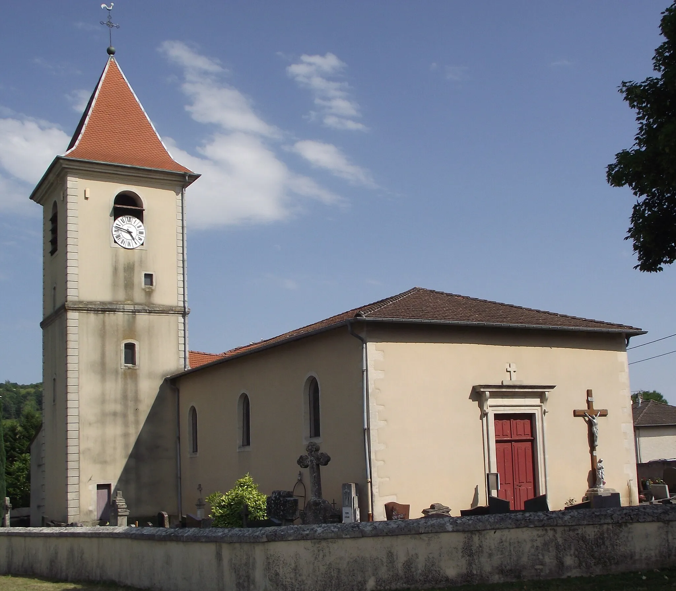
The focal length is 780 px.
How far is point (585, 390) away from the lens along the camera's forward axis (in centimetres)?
1833

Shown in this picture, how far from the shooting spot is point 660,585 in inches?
337

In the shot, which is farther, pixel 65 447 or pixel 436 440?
pixel 65 447

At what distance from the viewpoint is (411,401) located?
16.2m

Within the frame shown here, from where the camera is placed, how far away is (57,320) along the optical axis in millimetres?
25312

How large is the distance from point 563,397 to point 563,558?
9.11m

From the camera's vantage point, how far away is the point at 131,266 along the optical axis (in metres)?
25.4

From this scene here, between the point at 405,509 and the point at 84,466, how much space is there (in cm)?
1249

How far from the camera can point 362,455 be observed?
15.7 m

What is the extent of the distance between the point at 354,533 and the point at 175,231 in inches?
736

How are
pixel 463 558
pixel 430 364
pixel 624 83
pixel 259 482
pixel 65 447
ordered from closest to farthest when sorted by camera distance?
1. pixel 463 558
2. pixel 624 83
3. pixel 430 364
4. pixel 259 482
5. pixel 65 447

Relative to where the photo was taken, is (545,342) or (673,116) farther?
(545,342)

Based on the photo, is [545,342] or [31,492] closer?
[545,342]

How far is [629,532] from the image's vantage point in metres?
9.38

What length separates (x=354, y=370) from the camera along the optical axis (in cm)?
1611

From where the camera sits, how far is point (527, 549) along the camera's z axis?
9.29 meters

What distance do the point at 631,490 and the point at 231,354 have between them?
42.0ft

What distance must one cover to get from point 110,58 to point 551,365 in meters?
19.7

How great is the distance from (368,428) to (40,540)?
6764 mm

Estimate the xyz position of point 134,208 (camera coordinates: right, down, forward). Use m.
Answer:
(-6.66, -2.86, 25.70)

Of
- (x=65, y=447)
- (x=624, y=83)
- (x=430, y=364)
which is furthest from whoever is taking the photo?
(x=65, y=447)

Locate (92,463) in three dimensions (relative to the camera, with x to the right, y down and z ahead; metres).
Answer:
(-7.52, 5.16, 24.02)

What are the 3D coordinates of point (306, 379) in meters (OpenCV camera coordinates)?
(-0.73, 1.92, 17.98)
